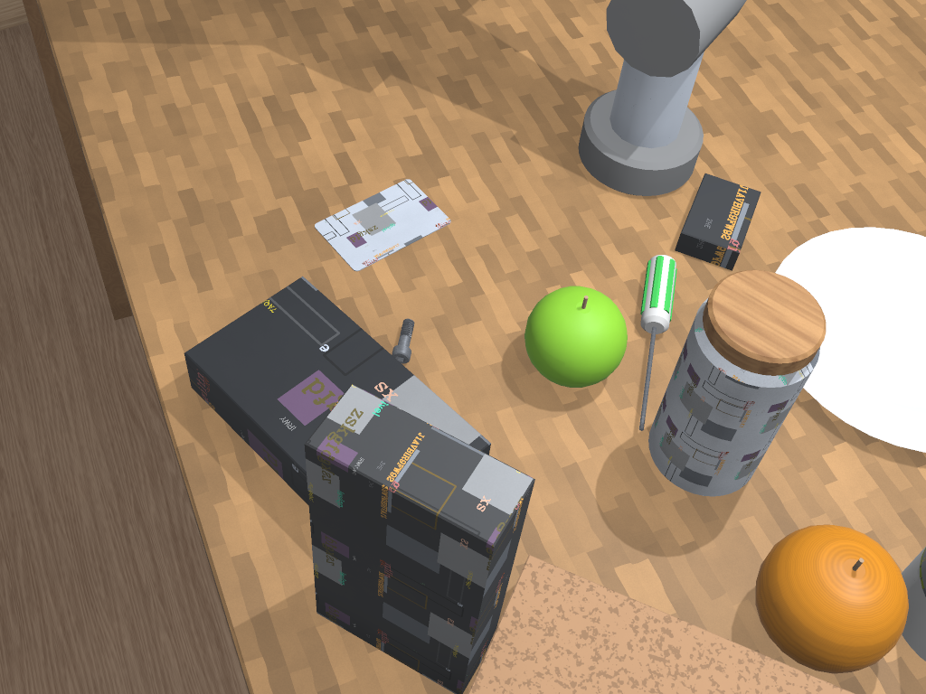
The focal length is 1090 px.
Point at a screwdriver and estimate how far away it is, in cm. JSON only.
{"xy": [656, 309], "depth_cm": 74.1}
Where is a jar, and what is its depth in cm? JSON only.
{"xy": [735, 380], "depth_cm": 58.1}
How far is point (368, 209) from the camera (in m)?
0.802
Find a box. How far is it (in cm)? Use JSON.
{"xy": [718, 221], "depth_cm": 79.4}
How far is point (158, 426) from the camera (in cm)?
145.9
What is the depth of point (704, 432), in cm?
62.5
